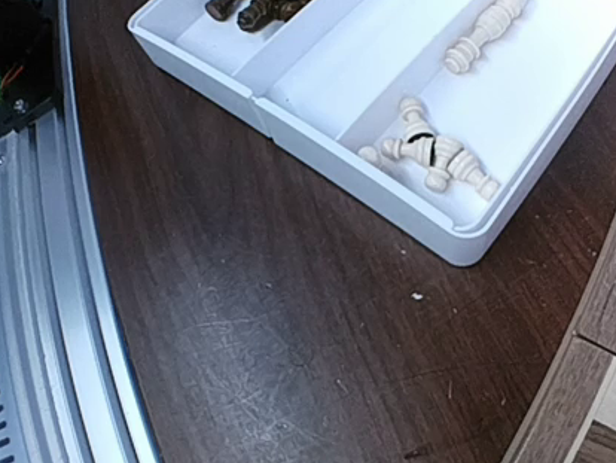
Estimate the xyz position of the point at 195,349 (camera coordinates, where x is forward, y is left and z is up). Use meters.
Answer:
(0.257, 0.059, -0.061)

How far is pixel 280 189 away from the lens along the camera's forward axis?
0.922 feet

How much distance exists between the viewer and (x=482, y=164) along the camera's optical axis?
25.3 cm

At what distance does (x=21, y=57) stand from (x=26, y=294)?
224 mm

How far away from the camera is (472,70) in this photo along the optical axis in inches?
10.93

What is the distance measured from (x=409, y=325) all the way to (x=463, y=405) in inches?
1.82

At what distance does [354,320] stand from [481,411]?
0.075m

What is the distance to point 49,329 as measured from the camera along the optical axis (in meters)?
0.284

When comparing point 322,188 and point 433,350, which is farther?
point 322,188

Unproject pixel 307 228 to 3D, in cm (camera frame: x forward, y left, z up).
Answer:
(26.8, 0.0, 0.2)

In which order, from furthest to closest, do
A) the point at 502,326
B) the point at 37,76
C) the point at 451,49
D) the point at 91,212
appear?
the point at 37,76
the point at 91,212
the point at 451,49
the point at 502,326

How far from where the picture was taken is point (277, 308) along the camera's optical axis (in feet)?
0.834

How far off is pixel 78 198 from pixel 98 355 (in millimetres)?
110

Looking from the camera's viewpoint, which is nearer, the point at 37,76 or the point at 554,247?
the point at 554,247

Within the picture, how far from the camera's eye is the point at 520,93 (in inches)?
10.41

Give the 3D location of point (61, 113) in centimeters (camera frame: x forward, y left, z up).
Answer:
(35.8, 19.3, 9.3)

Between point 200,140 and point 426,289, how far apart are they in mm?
167

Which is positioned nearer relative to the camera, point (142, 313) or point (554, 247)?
point (554, 247)

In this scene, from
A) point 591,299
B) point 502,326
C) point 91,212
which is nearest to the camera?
point 591,299

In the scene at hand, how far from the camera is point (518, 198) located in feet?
0.738

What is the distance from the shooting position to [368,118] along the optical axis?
25.1cm

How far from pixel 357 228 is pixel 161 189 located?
12.6 centimetres

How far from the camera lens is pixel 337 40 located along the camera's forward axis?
1.019 feet
